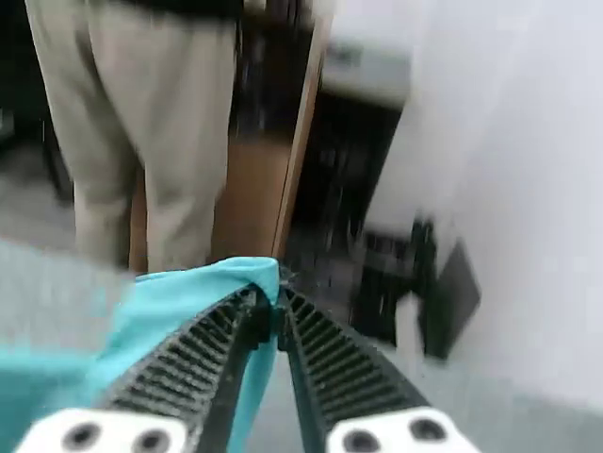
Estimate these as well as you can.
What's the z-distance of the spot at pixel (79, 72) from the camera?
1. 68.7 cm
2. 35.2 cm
1
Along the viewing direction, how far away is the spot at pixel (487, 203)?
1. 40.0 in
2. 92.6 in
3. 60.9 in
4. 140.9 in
1
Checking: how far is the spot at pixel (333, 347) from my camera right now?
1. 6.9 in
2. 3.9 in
2
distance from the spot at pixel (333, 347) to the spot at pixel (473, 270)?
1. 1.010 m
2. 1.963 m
1
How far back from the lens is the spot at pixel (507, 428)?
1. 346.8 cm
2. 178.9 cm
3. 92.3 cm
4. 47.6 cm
4
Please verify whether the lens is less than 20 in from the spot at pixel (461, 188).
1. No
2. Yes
1
